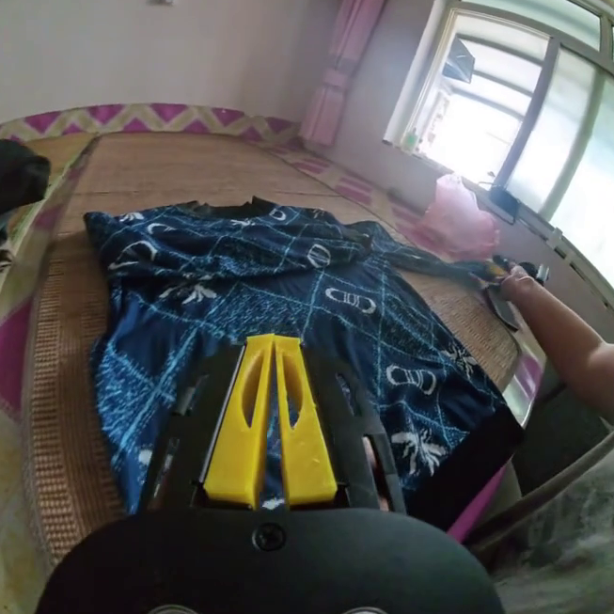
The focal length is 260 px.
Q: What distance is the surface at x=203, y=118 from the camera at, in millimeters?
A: 1745 mm
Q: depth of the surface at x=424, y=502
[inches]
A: 10.3 in
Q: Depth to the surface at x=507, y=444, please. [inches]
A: 15.1 in
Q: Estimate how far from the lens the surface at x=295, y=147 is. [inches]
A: 87.8 in
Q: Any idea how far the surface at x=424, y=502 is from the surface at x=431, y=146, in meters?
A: 2.161 m
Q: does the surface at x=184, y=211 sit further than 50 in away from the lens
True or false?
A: false
